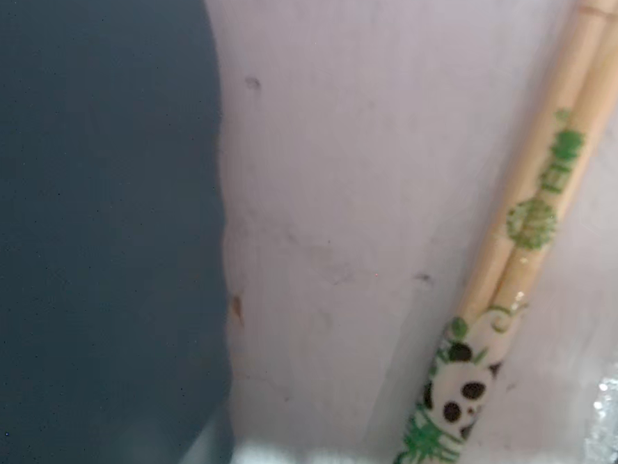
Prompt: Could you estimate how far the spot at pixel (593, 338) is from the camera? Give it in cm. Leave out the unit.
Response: 8

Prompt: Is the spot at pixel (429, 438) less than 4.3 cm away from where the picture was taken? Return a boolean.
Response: False

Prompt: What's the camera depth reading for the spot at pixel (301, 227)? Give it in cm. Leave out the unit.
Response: 9

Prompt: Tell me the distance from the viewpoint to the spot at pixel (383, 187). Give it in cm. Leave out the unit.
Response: 8

